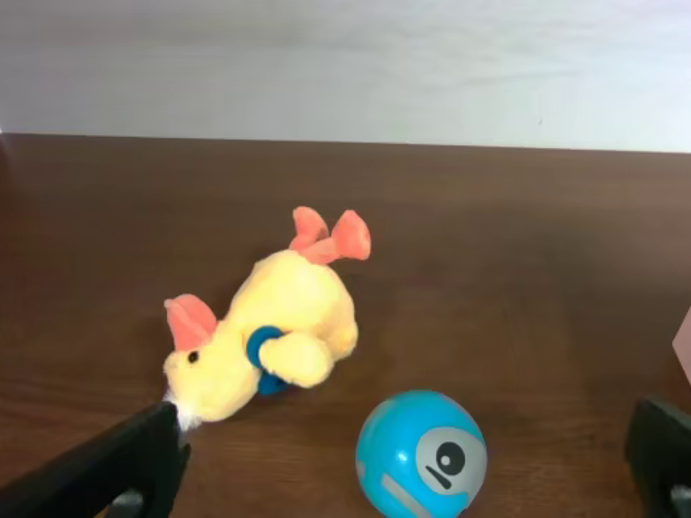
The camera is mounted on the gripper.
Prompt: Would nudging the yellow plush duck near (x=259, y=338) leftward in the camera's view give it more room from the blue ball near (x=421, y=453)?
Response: Yes.

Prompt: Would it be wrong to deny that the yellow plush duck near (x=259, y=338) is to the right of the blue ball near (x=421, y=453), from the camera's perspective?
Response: No.

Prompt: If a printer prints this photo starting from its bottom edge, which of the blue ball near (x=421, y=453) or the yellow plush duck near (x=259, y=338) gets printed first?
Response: The blue ball.

